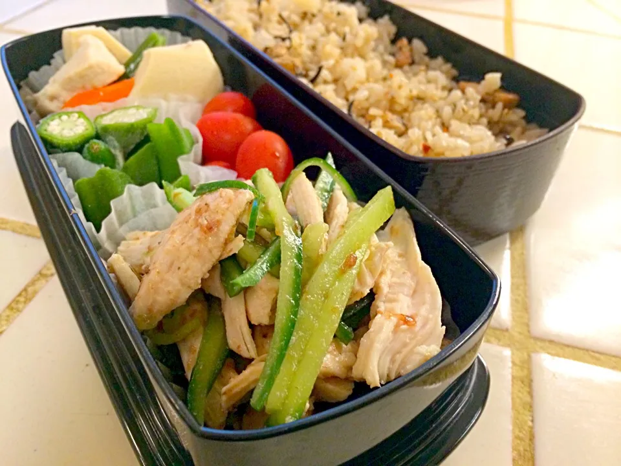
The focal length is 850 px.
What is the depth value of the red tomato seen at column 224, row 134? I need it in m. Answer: ~0.290 metres.
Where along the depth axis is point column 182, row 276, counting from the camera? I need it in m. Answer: ~0.209 metres.
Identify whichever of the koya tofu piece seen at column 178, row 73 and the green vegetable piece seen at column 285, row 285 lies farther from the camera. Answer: The koya tofu piece.
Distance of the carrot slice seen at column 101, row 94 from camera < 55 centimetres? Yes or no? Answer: Yes.
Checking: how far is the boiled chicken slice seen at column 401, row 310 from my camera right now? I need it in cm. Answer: ~21.4 centimetres.
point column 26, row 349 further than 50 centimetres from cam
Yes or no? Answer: No.
